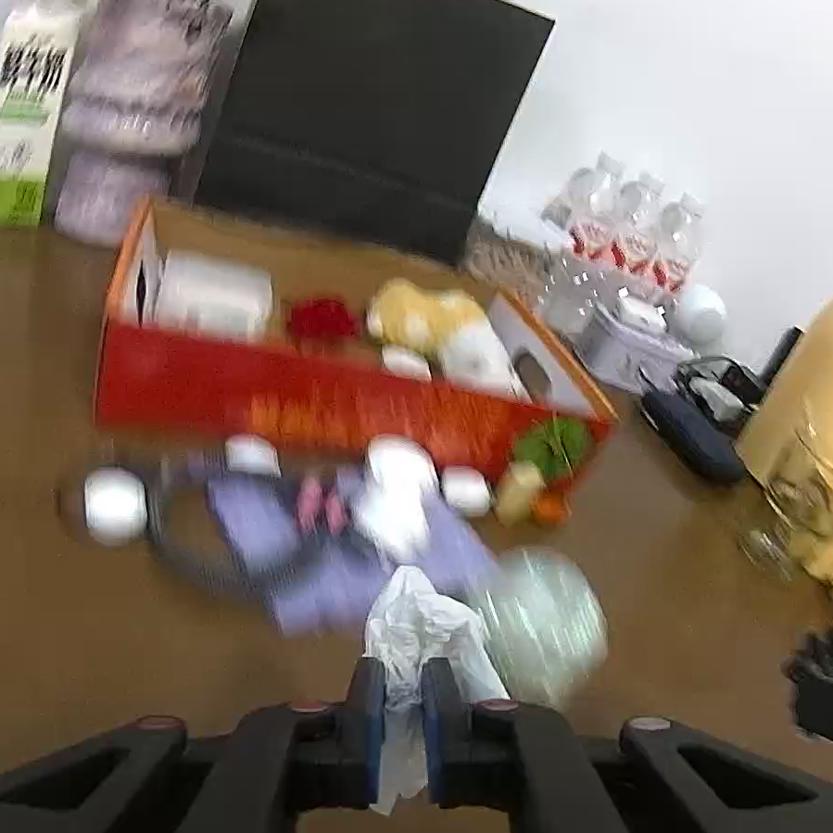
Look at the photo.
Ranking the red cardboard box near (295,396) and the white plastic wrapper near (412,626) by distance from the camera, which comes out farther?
the red cardboard box
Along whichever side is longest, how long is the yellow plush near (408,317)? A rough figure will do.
3 inches
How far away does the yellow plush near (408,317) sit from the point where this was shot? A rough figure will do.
21 inches
